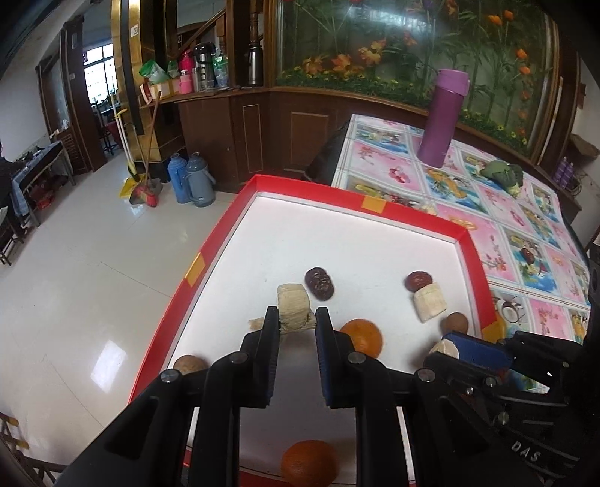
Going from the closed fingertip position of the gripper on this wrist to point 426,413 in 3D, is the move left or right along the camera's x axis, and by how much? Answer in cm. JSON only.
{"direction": "right", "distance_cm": 3.9}

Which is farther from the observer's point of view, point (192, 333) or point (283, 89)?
point (283, 89)

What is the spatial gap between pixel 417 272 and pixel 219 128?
1430 mm

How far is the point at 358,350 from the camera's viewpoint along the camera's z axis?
13.1 cm

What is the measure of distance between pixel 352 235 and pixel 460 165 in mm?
449

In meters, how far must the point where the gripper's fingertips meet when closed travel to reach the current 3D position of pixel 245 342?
0.044

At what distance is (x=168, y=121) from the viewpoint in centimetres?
146.2

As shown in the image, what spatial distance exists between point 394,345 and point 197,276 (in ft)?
0.527

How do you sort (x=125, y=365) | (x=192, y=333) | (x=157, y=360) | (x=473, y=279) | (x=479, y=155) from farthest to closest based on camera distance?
(x=125, y=365) > (x=479, y=155) > (x=473, y=279) > (x=192, y=333) > (x=157, y=360)

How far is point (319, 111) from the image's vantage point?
3.772ft

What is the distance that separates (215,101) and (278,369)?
143.3cm

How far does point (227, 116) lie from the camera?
1151 millimetres

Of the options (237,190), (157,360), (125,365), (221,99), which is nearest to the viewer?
(157,360)

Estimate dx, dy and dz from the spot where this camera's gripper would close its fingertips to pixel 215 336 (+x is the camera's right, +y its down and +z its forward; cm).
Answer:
(-5.9, 2.5, 2.2)

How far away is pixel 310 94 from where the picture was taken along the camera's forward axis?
1081 millimetres

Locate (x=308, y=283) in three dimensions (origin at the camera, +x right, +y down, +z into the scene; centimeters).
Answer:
(0.8, 2.3, 17.6)

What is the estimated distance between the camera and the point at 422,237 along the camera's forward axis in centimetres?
24.2

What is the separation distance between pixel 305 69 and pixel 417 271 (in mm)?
1383

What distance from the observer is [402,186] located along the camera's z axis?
330 millimetres

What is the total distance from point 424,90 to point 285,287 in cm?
145.3

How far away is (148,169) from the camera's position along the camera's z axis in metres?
1.614

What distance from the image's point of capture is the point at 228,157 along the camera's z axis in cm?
137.4

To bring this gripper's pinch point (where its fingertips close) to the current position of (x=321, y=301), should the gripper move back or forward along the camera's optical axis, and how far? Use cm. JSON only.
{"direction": "forward", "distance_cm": 4.7}

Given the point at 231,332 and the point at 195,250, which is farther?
the point at 195,250

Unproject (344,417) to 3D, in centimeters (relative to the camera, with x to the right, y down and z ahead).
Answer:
(3.0, 10.7, 12.1)

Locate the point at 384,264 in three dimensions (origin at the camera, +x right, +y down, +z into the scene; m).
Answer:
(0.082, 0.010, 0.209)
